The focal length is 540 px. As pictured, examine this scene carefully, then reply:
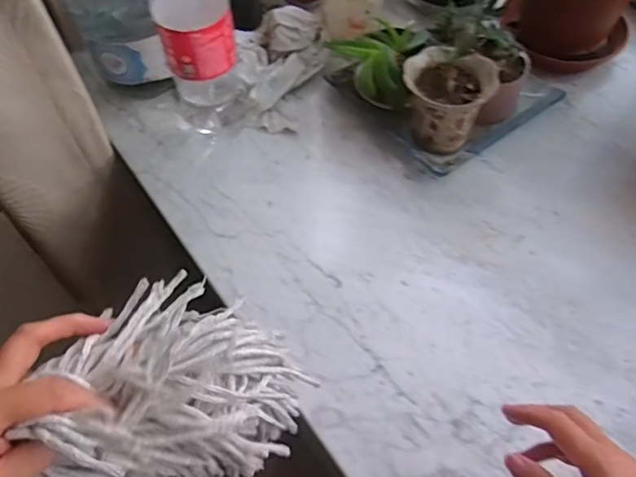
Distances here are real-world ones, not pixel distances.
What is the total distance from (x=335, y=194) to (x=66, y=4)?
1.469 ft

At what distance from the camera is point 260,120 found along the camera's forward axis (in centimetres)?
76.7

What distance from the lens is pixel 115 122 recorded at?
78.0cm

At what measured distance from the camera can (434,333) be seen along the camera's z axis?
0.595 meters

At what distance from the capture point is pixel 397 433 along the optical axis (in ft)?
1.789

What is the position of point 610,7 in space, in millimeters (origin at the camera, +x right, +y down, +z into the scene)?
(412, -325, 761)

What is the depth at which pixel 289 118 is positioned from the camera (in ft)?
2.540

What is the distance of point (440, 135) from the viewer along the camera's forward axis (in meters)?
0.697

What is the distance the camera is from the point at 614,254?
65.1 cm

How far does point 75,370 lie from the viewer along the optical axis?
333 mm

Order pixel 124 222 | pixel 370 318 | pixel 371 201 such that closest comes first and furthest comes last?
pixel 370 318
pixel 371 201
pixel 124 222

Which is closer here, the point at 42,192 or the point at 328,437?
the point at 328,437

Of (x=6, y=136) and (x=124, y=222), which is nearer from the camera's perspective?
(x=6, y=136)

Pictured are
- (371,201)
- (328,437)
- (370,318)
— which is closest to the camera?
(328,437)

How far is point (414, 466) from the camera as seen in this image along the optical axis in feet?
1.725

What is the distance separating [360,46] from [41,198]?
478 mm

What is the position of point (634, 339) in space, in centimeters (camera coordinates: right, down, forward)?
(34.5, 11.0, 58.8)

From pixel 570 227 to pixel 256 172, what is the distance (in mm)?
406

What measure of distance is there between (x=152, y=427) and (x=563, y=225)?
0.536m

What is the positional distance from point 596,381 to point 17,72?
71.6cm

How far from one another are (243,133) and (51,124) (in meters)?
0.243

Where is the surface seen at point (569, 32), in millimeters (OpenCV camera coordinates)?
(374, -305, 801)

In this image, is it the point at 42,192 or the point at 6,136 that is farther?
the point at 42,192
